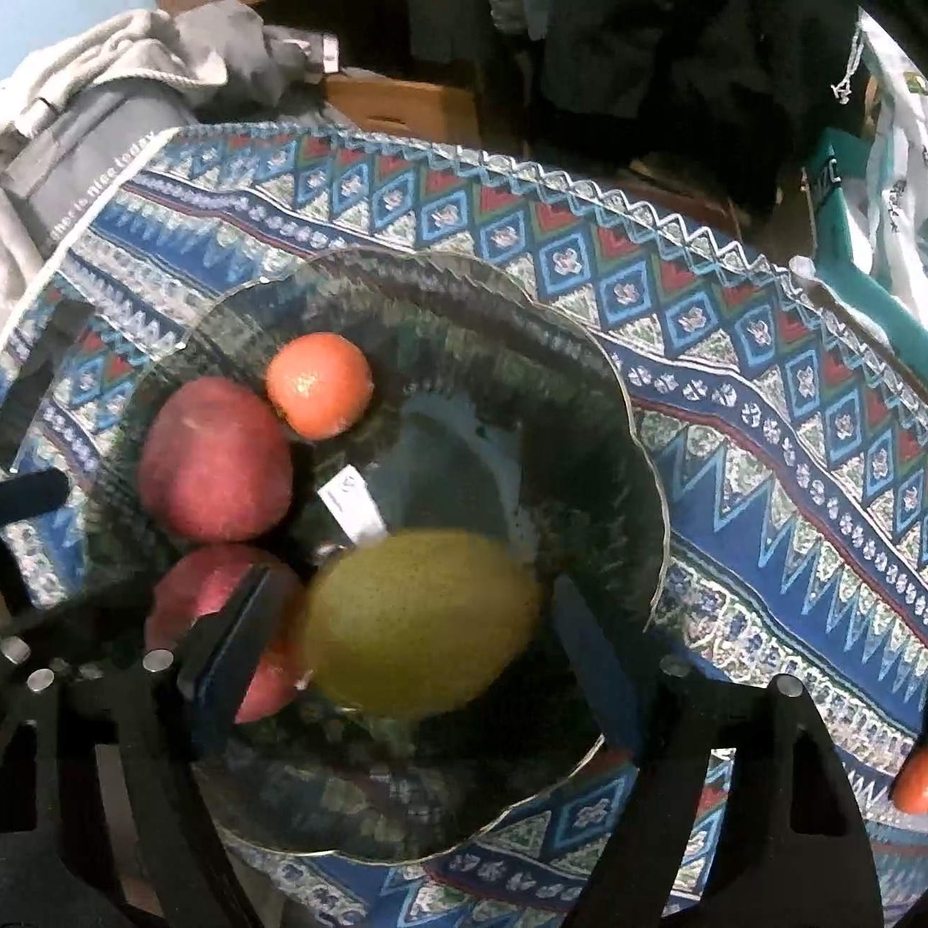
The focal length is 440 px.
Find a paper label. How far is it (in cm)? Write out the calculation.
Pixel: (353, 503)
Edges: (336, 521), (371, 496)
Apparent span = √((371 − 336)² + (521 − 496)²) = 43 px
True span ≈ 1.9 cm
Distance from the camera = focal length × true span ÷ apparent span = 440 × 1.9 ÷ 43 = 19.4 cm
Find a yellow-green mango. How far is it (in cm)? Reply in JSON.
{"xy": [421, 621], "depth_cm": 11.2}
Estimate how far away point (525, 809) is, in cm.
11.9
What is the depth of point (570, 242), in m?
0.198
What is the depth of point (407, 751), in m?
0.153
